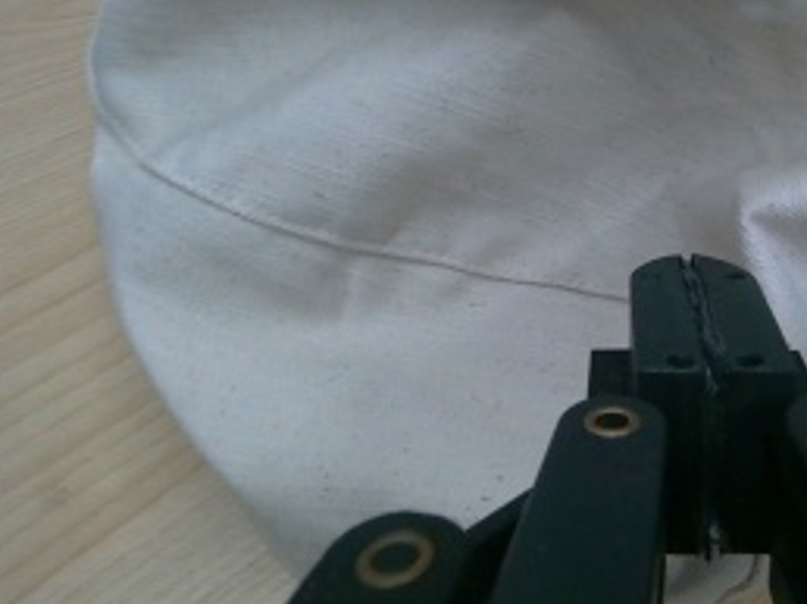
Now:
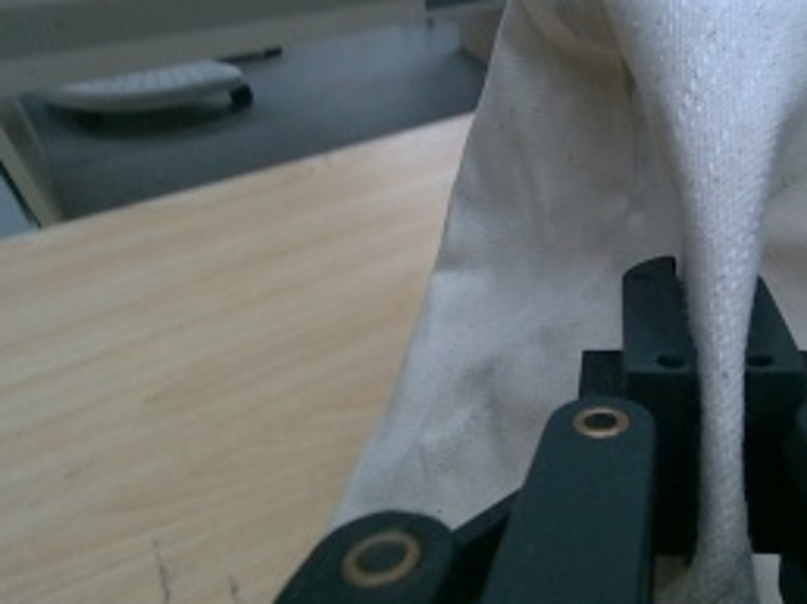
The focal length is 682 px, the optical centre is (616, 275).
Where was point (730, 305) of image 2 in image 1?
moved
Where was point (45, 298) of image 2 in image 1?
out of view
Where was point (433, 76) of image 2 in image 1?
out of view
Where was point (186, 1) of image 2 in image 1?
out of view
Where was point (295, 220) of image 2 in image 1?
out of view
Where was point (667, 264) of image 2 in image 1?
moved
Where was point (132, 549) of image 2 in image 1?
out of view
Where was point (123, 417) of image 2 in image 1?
out of view
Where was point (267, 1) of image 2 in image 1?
out of view
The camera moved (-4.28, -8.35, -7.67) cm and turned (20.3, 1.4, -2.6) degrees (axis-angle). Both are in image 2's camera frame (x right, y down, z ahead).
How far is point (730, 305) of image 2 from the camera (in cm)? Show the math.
In image 1: it moved, so can't triangulate
Depth by eye ≈ 8.7 cm
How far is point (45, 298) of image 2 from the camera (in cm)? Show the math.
In image 1: out of view, so can't triangulate
Depth by eye ≈ 36.7 cm
